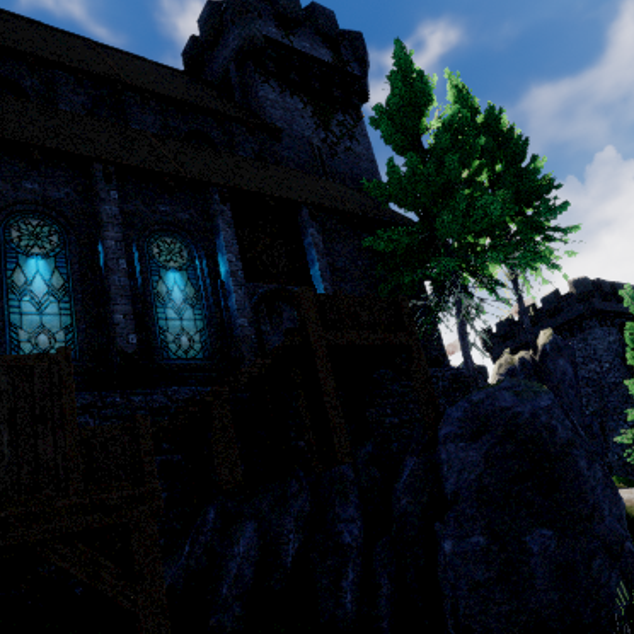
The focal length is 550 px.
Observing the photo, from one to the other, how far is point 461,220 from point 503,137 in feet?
28.7

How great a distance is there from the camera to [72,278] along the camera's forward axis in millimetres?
13656

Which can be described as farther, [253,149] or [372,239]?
[253,149]

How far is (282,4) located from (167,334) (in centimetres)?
1983

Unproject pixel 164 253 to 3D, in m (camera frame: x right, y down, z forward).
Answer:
(-3.86, -1.64, 15.22)

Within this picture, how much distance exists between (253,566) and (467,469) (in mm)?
5093

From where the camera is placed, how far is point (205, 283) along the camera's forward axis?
50.4 ft

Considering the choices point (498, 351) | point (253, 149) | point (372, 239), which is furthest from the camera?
point (498, 351)

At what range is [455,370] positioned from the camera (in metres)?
18.5

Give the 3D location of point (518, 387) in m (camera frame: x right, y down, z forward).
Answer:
(5.07, 1.77, 12.96)

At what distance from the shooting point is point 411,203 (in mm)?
17030

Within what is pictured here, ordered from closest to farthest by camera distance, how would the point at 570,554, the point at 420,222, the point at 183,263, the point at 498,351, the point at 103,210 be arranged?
1. the point at 570,554
2. the point at 103,210
3. the point at 183,263
4. the point at 420,222
5. the point at 498,351

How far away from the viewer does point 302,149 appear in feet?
81.3

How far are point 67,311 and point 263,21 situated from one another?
18.9 metres

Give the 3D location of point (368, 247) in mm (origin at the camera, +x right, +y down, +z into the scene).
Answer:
(1964, -2441, 19578)

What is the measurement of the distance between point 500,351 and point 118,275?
130ft

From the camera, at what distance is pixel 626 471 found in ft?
120

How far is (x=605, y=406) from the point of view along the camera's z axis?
3872cm

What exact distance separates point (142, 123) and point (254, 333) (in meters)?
9.94

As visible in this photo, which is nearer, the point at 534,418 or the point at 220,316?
the point at 534,418

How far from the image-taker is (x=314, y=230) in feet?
58.5

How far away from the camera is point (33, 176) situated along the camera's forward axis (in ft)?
46.7

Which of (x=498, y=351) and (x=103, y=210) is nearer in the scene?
(x=103, y=210)
